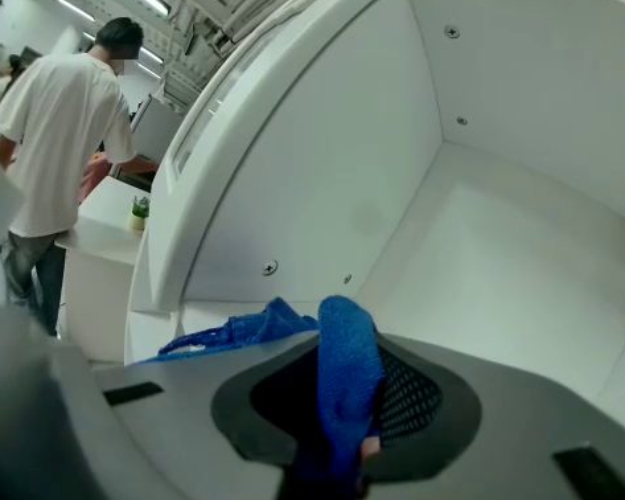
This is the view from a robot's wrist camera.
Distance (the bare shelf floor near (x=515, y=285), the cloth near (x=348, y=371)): 9.9 inches.
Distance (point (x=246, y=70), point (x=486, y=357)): 15.4 inches.
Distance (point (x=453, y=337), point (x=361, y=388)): 8.6 inches.
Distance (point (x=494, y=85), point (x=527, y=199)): 6.3 inches.
